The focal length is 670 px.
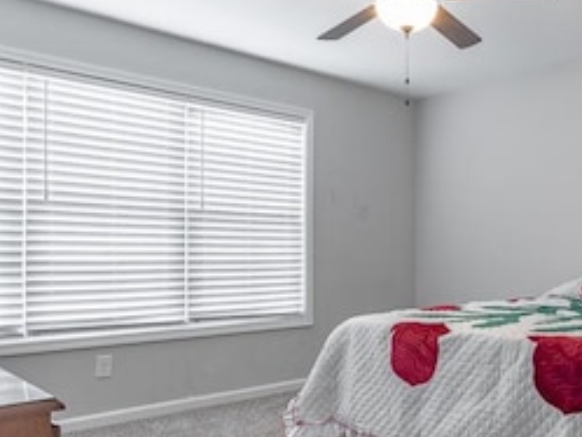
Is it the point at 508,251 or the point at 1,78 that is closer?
the point at 1,78

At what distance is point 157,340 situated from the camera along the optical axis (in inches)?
172

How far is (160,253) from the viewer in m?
4.48

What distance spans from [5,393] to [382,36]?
10.7 ft

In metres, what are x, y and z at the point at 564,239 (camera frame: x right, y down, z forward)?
(1.86, 0.14, 4.28)

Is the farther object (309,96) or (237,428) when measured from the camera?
(309,96)

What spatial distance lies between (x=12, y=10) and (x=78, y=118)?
614 mm

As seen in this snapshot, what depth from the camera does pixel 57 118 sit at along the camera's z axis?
13.6 ft

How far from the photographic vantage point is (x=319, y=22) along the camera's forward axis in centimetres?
392

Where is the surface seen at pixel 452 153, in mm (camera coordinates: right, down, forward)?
(1290, -526, 5197)

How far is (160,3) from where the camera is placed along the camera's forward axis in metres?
3.88

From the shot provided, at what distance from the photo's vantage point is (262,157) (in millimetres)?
4868

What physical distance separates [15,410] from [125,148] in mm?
3301

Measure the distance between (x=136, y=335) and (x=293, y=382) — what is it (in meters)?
1.18

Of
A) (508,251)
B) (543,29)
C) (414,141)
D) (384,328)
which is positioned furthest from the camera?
(414,141)

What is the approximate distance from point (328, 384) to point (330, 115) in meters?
2.59

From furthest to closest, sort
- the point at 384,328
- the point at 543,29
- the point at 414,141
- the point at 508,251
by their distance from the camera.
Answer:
the point at 414,141 → the point at 508,251 → the point at 543,29 → the point at 384,328

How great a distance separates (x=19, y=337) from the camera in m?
4.01

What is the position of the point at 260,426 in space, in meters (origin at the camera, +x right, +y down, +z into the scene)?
(-0.14, 1.17, 3.91)

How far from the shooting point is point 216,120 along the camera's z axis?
4681 mm

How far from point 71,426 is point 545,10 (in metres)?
3.45

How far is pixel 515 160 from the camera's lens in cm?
467
